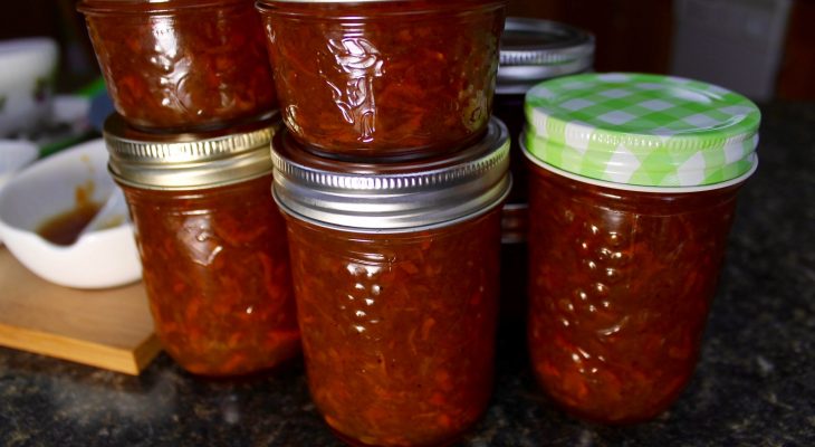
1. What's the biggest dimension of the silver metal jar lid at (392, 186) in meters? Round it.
0.07 m
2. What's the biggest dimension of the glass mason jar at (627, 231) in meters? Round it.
0.11 m
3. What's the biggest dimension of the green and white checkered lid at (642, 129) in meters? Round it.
0.07 m
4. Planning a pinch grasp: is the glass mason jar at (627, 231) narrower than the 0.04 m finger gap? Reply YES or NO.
NO
